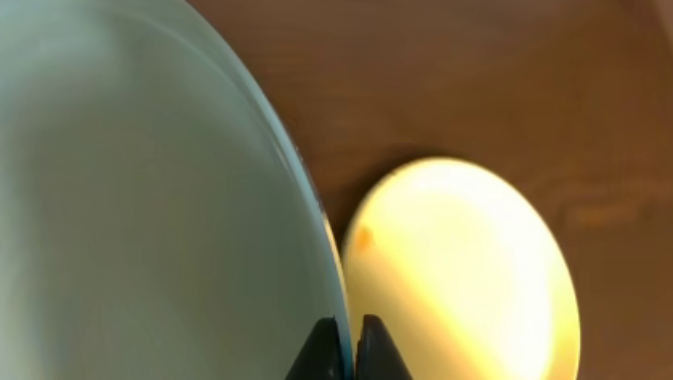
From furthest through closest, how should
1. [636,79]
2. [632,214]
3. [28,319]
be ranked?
[636,79]
[632,214]
[28,319]

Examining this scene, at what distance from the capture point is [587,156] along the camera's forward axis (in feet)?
1.49

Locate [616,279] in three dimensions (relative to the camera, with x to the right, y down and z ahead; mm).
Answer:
(226, 72, 417)

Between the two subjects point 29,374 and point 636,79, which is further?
point 636,79

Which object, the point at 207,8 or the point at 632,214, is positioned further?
the point at 632,214

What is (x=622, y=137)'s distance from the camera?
48.7cm

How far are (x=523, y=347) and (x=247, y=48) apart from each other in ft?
0.89

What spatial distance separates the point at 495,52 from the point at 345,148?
0.631 feet

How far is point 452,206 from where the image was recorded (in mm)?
356

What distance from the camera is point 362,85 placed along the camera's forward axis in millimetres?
374

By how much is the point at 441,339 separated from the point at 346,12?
0.804 ft

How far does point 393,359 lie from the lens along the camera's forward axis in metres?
0.08

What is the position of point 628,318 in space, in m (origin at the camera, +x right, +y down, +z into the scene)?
(0.231, 0.101, 0.408)

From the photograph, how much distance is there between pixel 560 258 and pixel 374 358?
328mm

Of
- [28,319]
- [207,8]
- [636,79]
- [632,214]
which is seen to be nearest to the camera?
[28,319]

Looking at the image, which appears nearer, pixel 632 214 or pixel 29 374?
pixel 29 374

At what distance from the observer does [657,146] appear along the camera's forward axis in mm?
507

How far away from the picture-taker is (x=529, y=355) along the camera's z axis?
347 mm

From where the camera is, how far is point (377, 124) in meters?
0.37

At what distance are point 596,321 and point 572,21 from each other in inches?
11.93

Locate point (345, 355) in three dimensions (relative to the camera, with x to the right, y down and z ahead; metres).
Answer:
(0.001, 0.026, 0.083)

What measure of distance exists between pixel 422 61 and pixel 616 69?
24.8 centimetres

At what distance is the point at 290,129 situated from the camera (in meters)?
0.34
